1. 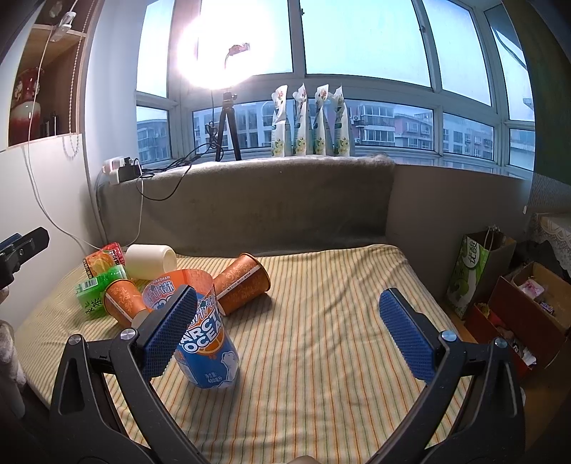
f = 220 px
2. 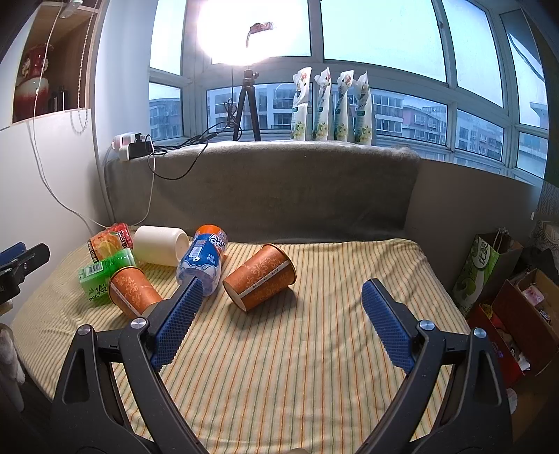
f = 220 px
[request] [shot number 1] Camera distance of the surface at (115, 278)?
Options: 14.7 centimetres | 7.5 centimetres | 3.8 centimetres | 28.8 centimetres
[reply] 28.8 centimetres
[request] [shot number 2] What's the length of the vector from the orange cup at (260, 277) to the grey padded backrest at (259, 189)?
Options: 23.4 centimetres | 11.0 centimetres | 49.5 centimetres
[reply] 23.4 centimetres
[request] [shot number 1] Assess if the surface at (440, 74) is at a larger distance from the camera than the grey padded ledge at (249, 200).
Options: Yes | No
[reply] Yes
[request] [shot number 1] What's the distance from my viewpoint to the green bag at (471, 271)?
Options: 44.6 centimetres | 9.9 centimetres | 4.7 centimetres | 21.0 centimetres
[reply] 44.6 centimetres
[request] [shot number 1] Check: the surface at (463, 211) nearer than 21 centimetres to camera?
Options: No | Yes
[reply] No
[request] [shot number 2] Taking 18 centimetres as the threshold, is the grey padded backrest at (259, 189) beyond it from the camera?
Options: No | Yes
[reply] Yes
